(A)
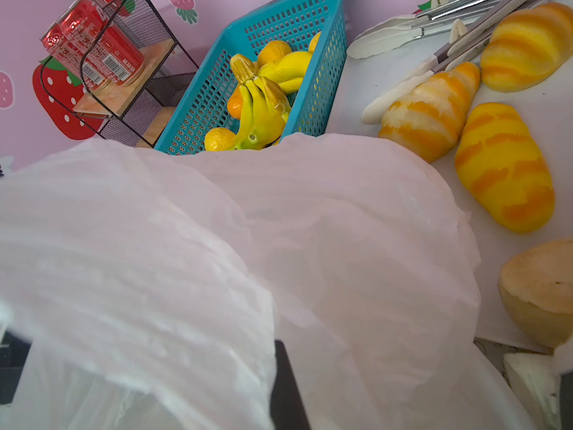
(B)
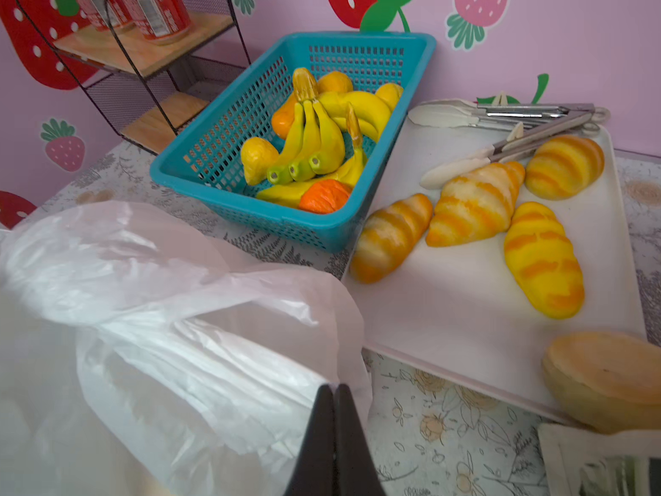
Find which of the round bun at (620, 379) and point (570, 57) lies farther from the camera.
point (570, 57)

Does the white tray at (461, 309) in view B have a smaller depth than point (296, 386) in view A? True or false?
false

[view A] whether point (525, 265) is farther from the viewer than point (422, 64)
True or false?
false

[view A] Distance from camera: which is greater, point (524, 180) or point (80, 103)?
point (80, 103)

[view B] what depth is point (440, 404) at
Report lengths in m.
around 0.251 m

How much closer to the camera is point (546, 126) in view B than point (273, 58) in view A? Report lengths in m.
0.118 m

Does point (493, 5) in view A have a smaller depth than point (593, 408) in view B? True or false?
false

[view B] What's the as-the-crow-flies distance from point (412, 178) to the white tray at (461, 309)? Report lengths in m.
around 0.183 m

